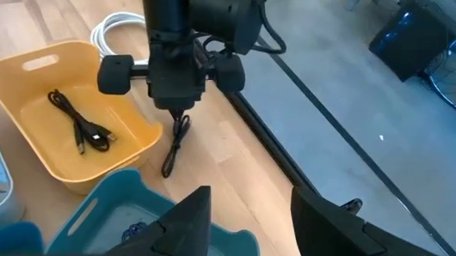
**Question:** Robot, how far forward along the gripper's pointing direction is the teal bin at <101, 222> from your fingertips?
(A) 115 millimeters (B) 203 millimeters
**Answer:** (B)

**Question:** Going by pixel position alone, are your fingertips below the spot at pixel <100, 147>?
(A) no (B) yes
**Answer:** (B)

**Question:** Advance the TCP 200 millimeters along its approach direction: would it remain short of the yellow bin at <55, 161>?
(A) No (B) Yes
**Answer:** (B)

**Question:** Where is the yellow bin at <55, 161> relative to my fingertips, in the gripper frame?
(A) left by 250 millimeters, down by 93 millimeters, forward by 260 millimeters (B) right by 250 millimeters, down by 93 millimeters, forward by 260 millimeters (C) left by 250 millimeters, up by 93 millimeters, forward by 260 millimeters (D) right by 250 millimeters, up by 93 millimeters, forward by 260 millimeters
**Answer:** (A)

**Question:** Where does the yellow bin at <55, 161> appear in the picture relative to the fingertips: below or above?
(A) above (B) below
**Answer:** (A)

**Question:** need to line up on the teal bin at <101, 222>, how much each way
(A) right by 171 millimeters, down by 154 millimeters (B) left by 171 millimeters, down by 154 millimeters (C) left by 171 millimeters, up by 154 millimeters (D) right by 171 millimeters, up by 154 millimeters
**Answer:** (B)

